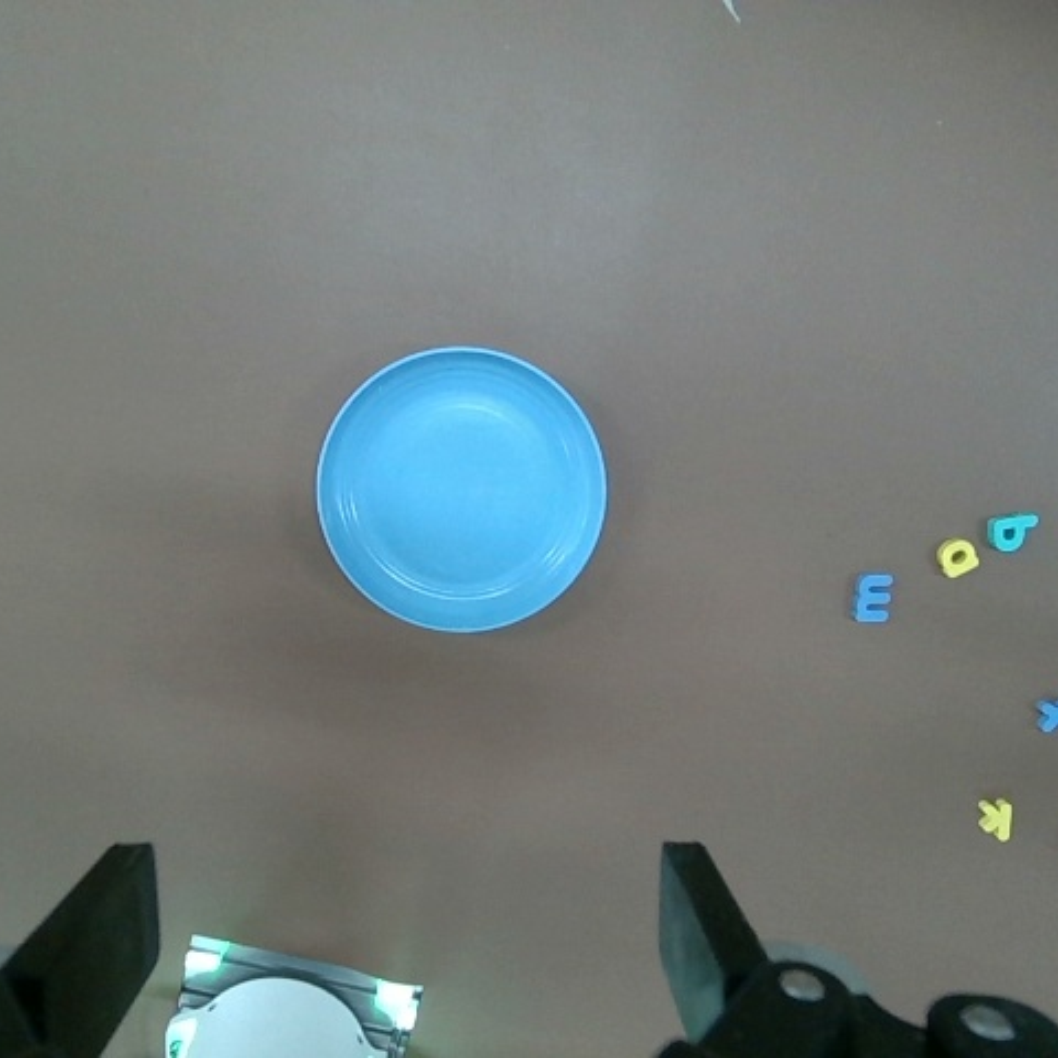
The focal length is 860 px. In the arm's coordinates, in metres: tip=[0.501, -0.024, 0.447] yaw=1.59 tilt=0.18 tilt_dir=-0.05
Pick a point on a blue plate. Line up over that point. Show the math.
Blue plate: pixel (461, 474)
Going straight down, the gripper lands at: (457, 460)
Error right in the image ~ 0.003 m
Error up in the image ~ -0.010 m
Image right, in the arm's axes = (cos(yaw), sin(yaw)) = (cos(1.59), sin(1.59)) = (-0.019, 1.000)
Image up, in the arm's axes = (-sin(yaw), cos(yaw)) = (-1.000, -0.019)
Move = error right * image right + error up * image up = 0.003 * (-0.019, 1.000) + (-0.010) * (-1.000, -0.019) = (0.010, 0.003) m
Target = tip + move = (0.501, -0.024) + (0.010, 0.003) = (0.511, -0.021) m
Length of the move = sqrt(0.010**2 + 0.003**2) = 0.010 m
Lined up already (within 0.02 m)? 0.010 < 0.02, so yes
